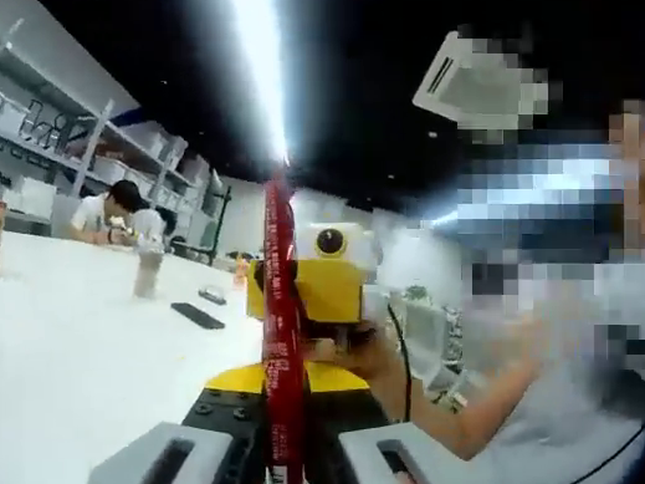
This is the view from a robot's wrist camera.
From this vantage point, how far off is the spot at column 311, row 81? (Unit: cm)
The depth is 225.6 centimetres.
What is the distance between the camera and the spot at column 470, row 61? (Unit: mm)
Close to 1279 millimetres.
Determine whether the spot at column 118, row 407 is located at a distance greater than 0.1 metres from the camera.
Yes
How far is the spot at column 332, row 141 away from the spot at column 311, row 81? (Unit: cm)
roughly 118.2 centimetres
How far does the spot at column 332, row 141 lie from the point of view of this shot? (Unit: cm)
Approximately 339.5 centimetres.
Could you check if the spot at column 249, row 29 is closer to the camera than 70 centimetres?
No
